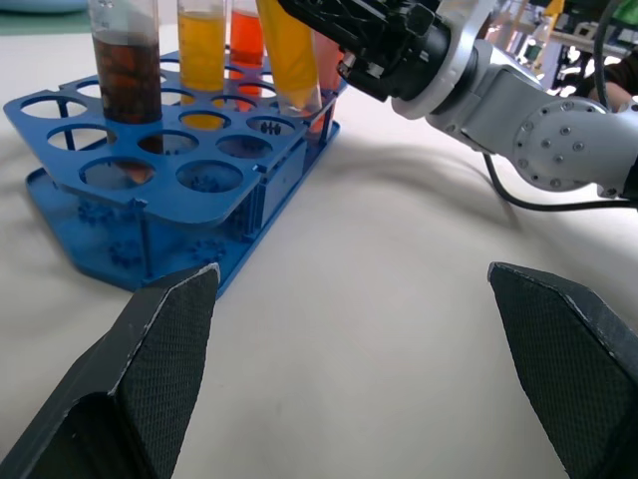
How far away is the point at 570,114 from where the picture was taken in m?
0.238

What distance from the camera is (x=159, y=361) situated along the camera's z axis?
0.226 feet

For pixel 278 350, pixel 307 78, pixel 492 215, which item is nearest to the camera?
pixel 278 350

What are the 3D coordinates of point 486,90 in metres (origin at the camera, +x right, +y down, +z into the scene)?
(0.104, -0.095, 0.248)

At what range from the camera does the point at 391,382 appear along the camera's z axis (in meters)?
0.162

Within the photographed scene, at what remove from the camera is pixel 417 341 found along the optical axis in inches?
7.17

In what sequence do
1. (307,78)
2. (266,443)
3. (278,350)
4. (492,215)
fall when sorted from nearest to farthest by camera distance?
1. (266,443)
2. (278,350)
3. (307,78)
4. (492,215)

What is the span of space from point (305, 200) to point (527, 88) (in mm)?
154

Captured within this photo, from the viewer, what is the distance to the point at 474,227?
27.3 cm

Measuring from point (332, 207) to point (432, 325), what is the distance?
0.104 meters

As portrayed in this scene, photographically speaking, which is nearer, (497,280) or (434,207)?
(497,280)

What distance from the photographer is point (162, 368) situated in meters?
0.069

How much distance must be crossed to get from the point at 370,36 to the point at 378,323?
15.2 centimetres

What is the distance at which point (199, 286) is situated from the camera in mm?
90

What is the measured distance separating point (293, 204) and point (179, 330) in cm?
18.3

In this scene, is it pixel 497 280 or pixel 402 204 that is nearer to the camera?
pixel 497 280

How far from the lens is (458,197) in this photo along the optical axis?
0.993ft

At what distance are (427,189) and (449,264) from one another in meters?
0.089

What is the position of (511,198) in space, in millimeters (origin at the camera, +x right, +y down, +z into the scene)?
(151, -34, 312)

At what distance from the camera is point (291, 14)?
20.8 cm

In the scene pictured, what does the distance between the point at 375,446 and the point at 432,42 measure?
20.8 centimetres

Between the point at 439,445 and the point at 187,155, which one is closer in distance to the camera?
the point at 439,445

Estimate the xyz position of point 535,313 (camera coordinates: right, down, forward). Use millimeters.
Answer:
(45, 15, 82)
